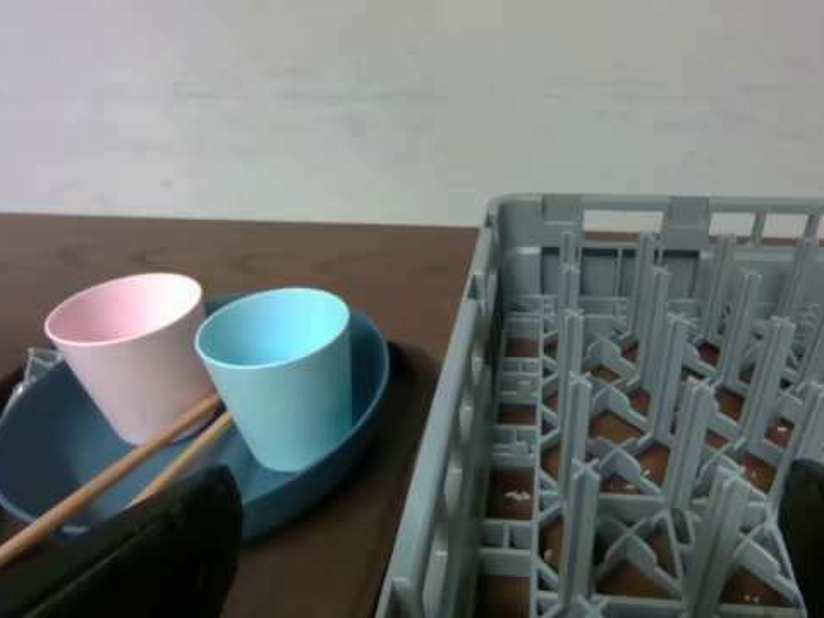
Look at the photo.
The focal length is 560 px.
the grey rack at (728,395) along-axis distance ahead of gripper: 0.23 metres
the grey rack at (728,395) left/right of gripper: right
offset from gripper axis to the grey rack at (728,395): right by 0.14 metres; down by 0.13 metres
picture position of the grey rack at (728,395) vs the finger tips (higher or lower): higher
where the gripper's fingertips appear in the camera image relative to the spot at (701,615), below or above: above
